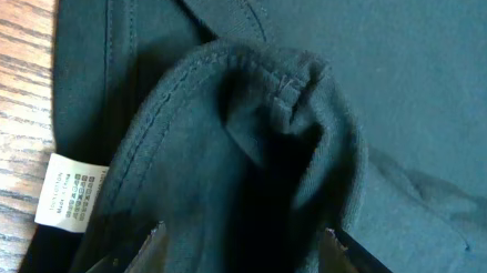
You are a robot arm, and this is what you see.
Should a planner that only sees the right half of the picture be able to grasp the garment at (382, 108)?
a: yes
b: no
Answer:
a: yes
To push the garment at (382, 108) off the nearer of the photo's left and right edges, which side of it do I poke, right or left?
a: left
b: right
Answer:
a: left
